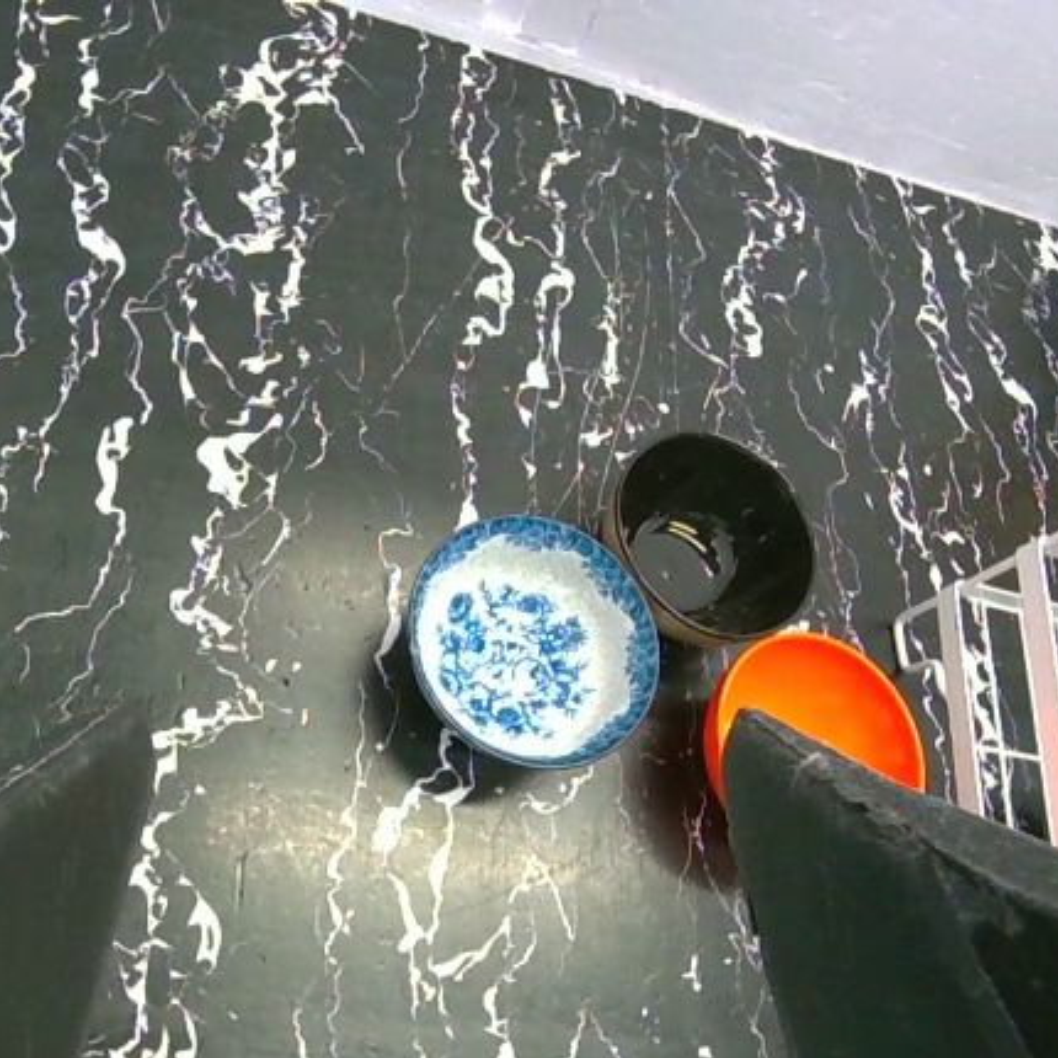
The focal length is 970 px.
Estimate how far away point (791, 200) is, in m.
0.669
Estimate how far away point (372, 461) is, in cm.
49.8
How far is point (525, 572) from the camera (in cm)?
46.9
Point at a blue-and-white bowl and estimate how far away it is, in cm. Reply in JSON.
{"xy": [530, 628], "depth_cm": 47.5}
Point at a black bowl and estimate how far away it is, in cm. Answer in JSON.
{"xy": [704, 517], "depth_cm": 51.4}
